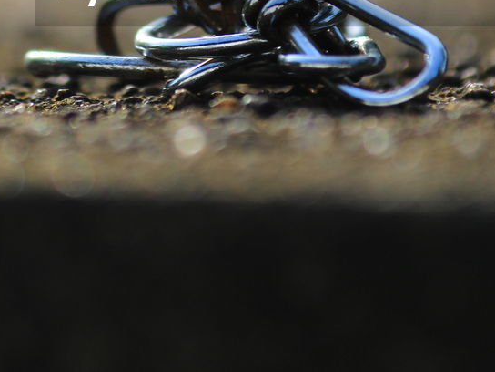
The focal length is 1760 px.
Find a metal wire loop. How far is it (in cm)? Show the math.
Location: (252, 23)
Edge pixels: (32, 51), (441, 44)
Size in pixels = √((441 - 32)² + (51 - 44)²) = 409 px
True size ≈ 4.0 cm
Depth = focal length × true size / size in pixels = 1760 × 4.0 / 409 = 17.2 cm
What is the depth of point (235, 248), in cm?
13.3
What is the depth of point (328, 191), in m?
0.13
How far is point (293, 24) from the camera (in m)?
0.17
